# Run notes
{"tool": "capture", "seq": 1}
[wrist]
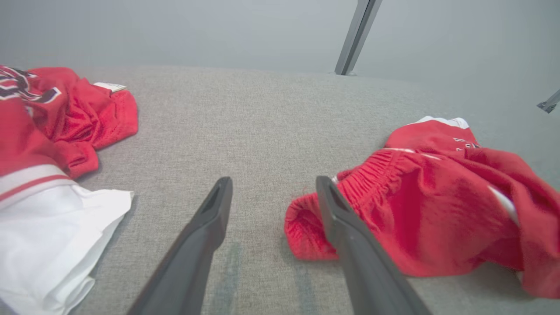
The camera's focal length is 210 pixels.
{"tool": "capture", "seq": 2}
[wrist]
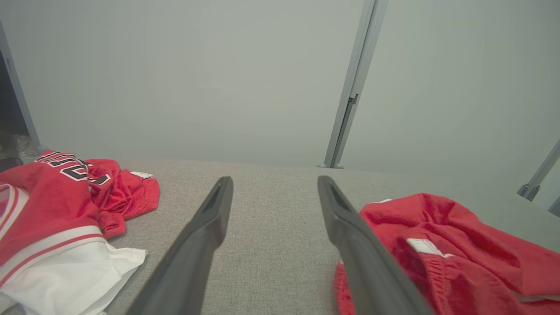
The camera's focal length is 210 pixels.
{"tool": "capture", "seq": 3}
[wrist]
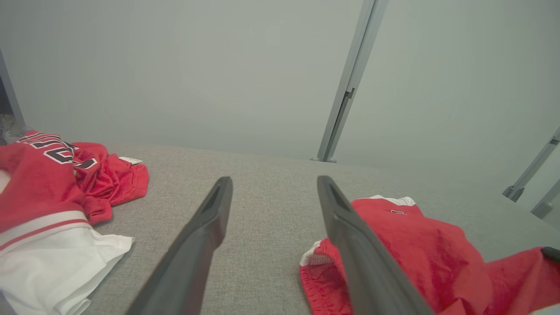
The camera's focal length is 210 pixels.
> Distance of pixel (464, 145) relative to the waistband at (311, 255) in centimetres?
They're about 98.0 centimetres apart.
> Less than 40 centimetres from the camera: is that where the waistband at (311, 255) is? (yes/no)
Yes
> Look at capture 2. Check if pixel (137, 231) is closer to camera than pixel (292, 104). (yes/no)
Yes
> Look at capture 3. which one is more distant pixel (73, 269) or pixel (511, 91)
My answer is pixel (511, 91).
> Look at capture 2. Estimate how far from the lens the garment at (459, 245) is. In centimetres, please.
23.3 centimetres or so.
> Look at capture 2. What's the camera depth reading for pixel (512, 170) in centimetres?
It's 91.3 centimetres away.
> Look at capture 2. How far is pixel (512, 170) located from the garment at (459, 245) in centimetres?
Close to 108.3 centimetres.
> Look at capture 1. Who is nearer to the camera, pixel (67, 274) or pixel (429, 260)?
Pixel (67, 274) is the nearer one.
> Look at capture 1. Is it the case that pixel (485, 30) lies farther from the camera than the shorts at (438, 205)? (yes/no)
Yes
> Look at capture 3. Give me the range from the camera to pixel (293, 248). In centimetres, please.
Pixel (293, 248) sits about 24.9 centimetres away.
